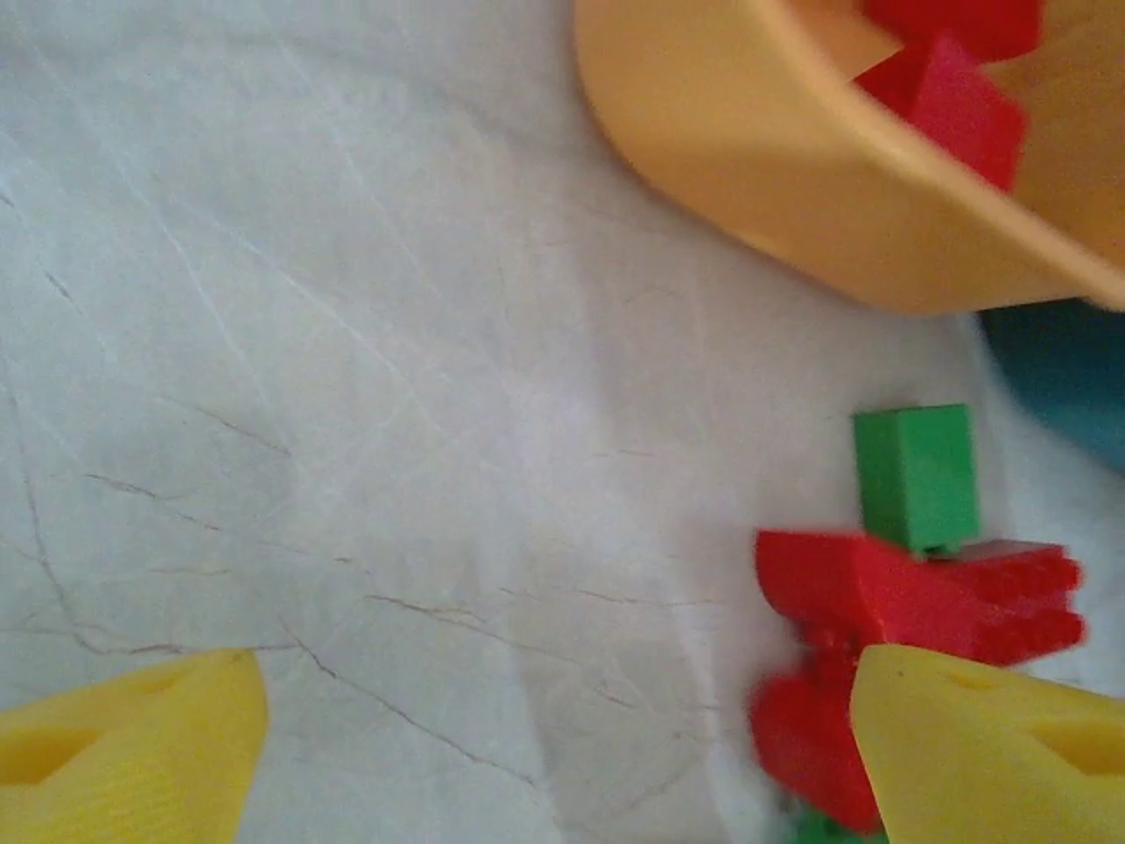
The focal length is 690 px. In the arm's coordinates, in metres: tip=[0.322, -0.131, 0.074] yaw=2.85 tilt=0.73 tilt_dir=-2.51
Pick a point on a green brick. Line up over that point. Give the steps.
Green brick: pixel (911, 449)
Spot straight below the gripper: (428, 623)
Gap right in the picture ≈ 0.129 m
Gap up in the picture ≈ 0.038 m
Picture right, in the arm's axes = (cos(yaw), sin(yaw)) = (cos(2.85), sin(2.85)) = (-0.958, 0.287)
Picture up, in the arm's axes = (-sin(yaw), cos(yaw)) = (-0.287, -0.958)
Move = gap right × picture right + gap up × picture up = 0.129 × (-0.958, 0.287) + 0.038 × (-0.287, -0.958) = (-0.134, 0.001) m
New position = tip + move = (0.322, -0.131) + (-0.134, 0.001) = (0.188, -0.130) m
Length of the move = √((-0.134)² + 0.001²) = 0.134 m
Already lined up (within 0.02 m)? 0.134 ≥ 0.02, so no
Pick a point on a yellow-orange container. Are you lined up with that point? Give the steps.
Yellow-orange container: pixel (732, 104)
Spot straight below the gripper: (428, 623)
Gap right in the picture ≈ 0.037 m
Gap up in the picture ≈ 0.095 m
Picture right, in the arm's axes = (cos(yaw), sin(yaw)) = (cos(2.85), sin(2.85)) = (-0.958, 0.287)
Picture up, in the arm's axes = (-sin(yaw), cos(yaw)) = (-0.287, -0.958)
Move = gap right × picture right + gap up × picture up = 0.037 × (-0.958, 0.287) + 0.095 × (-0.287, -0.958) = (-0.063, -0.080) m
New position = tip + move = (0.322, -0.131) + (-0.063, -0.080) = (0.259, -0.211) m
Length of the move = √((-0.063)² + (-0.080)²) = 0.102 m
Lined up (within 0.02 m)? 0.102 ≥ 0.02, so no
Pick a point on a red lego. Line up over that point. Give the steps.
Red lego: pixel (932, 83)
Spot straight below the gripper: (428, 623)
Gap right in the picture ≈ 0.109 m
Gap up in the picture ≈ 0.124 m
Picture right, in the arm's axes = (cos(yaw), sin(yaw)) = (cos(2.85), sin(2.85)) = (-0.958, 0.287)
Picture up, in the arm's axes = (-sin(yaw), cos(yaw)) = (-0.287, -0.958)
Move = gap right × picture right + gap up × picture up = 0.109 × (-0.958, 0.287) + 0.124 × (-0.287, -0.958) = (-0.140, -0.088) m
New position = tip + move = (0.322, -0.131) + (-0.140, -0.088) = (0.182, -0.219) m
Length of the move = √((-0.140)² + (-0.088)²) = 0.165 m
Already lined up (within 0.02 m)? 0.165 ≥ 0.02, so no
